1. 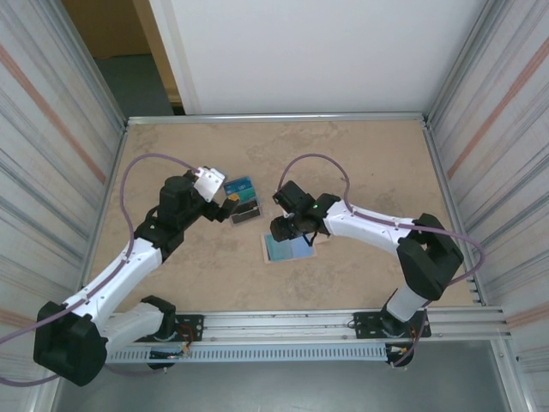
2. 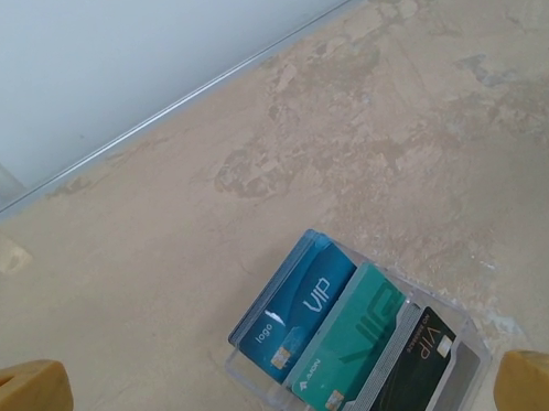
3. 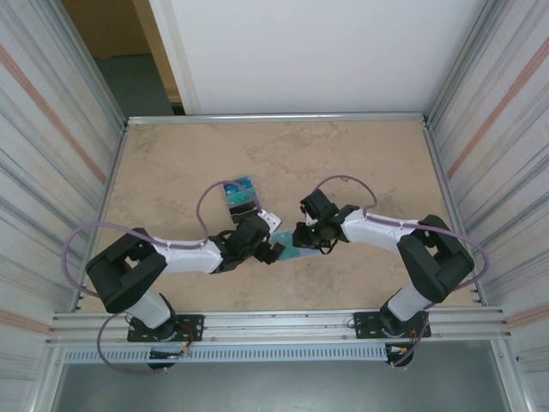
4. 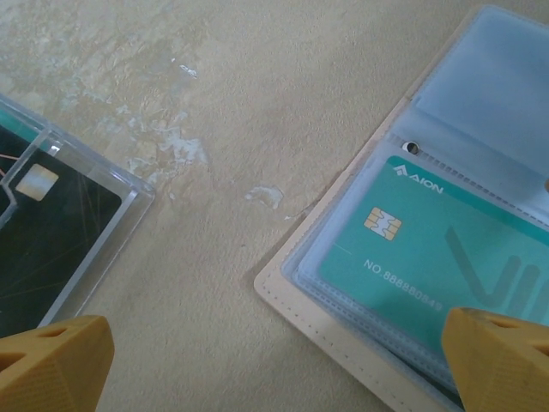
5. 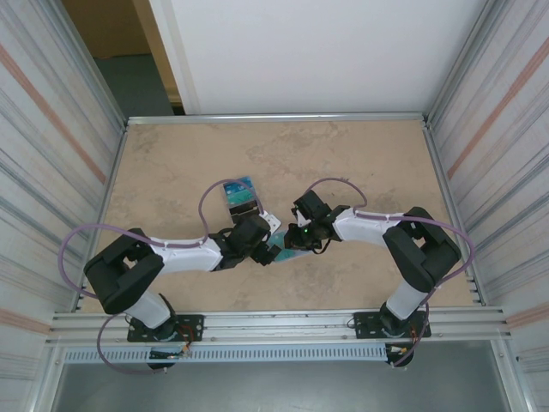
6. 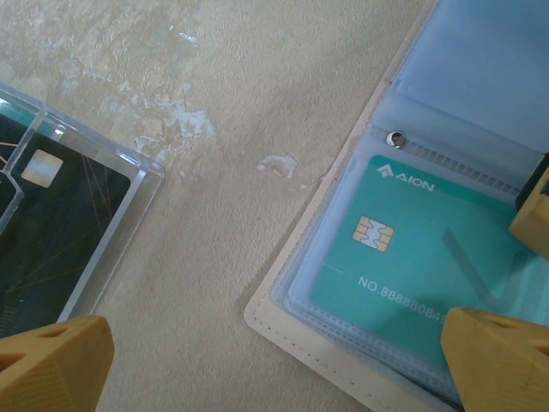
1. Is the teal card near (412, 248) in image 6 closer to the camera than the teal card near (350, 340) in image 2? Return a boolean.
True
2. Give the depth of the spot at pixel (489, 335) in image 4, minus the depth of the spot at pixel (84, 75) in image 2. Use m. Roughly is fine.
-0.46 metres
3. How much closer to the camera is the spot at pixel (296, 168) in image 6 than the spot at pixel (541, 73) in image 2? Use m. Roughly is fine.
0.28 metres
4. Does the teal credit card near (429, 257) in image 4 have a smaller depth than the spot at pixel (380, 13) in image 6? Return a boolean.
True
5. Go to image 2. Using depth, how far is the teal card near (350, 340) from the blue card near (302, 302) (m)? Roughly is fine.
0.04 metres
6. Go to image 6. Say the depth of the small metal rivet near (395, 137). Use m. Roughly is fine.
0.12 metres
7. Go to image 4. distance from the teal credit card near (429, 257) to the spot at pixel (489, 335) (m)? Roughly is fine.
0.04 metres
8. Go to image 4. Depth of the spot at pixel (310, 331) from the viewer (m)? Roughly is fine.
0.12 metres
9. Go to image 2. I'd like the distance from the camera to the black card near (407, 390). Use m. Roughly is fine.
0.23 metres
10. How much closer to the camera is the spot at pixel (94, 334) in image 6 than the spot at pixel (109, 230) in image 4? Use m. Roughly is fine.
0.05 metres
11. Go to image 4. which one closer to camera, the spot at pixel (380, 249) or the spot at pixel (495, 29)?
The spot at pixel (380, 249)
